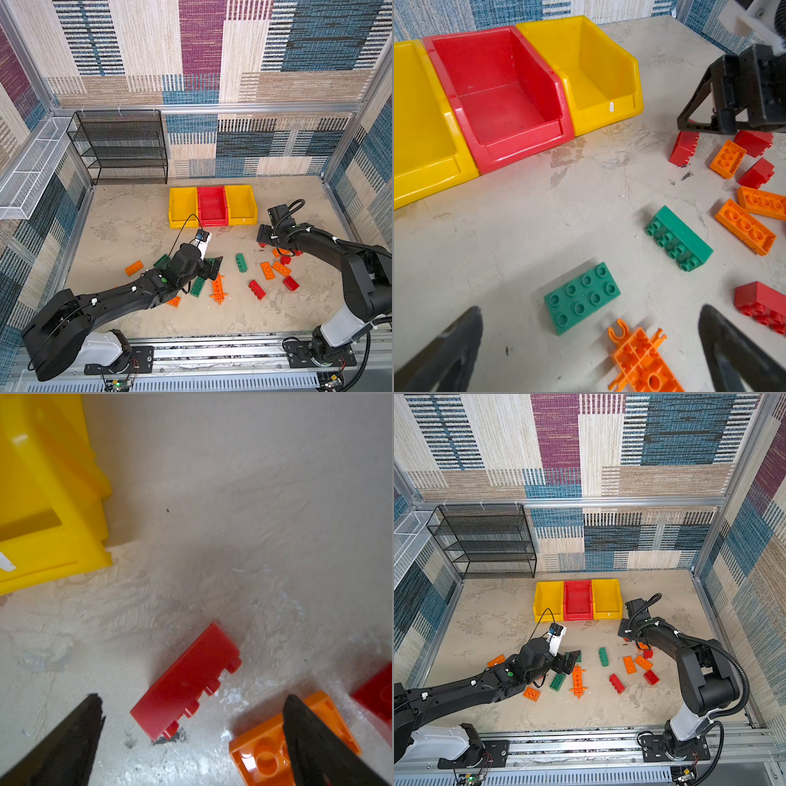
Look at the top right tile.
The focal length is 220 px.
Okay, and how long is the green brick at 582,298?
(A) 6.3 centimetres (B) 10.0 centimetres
A
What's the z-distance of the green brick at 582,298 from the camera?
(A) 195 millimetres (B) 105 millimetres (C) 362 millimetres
A
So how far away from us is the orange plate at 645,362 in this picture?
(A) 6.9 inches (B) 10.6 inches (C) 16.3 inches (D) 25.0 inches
A
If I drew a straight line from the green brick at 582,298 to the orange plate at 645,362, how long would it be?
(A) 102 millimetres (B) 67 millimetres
B
